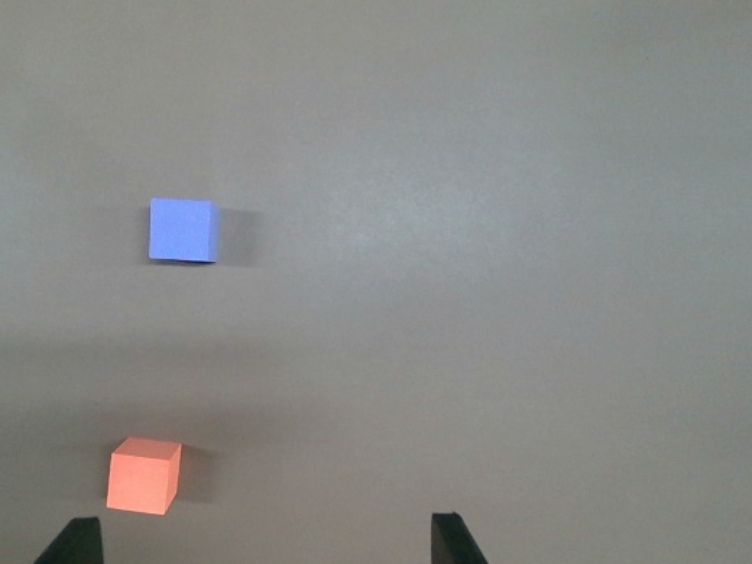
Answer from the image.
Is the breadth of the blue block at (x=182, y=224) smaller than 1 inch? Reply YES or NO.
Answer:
NO
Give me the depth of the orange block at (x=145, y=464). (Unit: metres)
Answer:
I'd say 0.58 metres.
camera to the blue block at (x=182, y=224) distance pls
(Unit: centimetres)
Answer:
Approximately 55 centimetres.
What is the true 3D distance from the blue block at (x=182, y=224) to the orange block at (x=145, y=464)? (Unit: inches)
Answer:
Estimated: 10 inches.
